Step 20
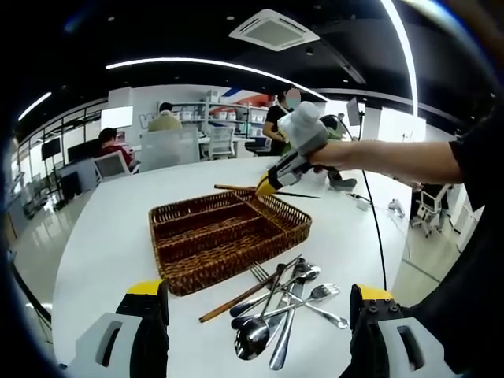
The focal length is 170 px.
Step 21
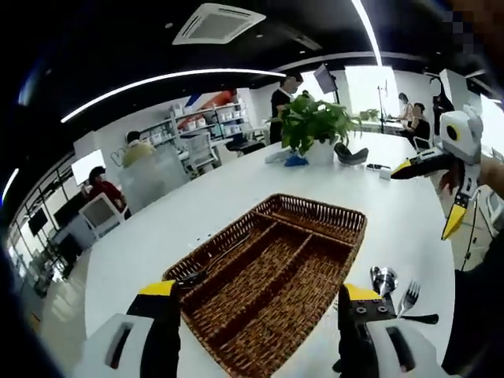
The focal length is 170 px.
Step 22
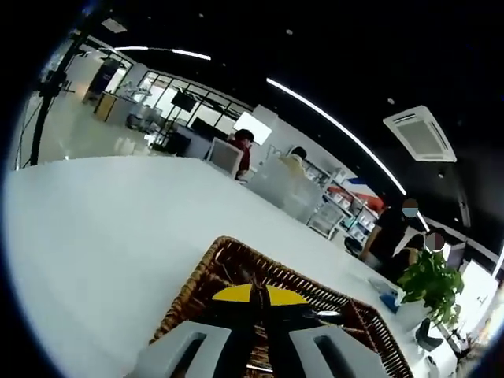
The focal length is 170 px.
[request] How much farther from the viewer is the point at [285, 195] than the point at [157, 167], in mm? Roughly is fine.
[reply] Depth difference is 640mm.
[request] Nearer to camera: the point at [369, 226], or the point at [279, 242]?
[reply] The closer one is the point at [279, 242].
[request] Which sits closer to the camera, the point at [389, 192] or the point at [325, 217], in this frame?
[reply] Closer: the point at [325, 217]
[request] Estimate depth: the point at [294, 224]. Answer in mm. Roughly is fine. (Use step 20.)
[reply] About 438mm.
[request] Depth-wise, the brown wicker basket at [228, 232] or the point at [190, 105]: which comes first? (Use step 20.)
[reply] The brown wicker basket at [228, 232], by the look of it.
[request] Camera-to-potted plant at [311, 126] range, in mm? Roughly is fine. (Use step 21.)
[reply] Roughly 573mm from the viewpoint.
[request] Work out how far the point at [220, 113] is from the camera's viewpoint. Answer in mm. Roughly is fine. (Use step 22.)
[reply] 3800mm from the camera.
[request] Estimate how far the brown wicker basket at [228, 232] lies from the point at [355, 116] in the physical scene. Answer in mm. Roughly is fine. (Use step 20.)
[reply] Best guess: 2144mm.
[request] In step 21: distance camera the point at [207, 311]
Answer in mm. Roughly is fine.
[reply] About 227mm.
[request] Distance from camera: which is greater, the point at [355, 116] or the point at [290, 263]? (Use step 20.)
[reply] The point at [355, 116] lies farther out.
